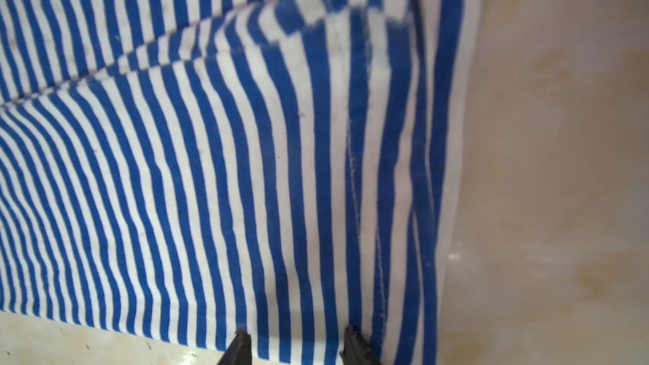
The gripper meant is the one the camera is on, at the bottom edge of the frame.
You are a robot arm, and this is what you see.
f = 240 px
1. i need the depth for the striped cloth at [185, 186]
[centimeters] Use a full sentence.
The distance from the camera to the striped cloth at [185, 186] comes out to 9.5 cm.
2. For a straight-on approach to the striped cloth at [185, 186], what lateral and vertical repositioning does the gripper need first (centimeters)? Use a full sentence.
To face the striped cloth at [185, 186] head-on, the hand should translate 4.2 cm to the left and 5.1 cm up.
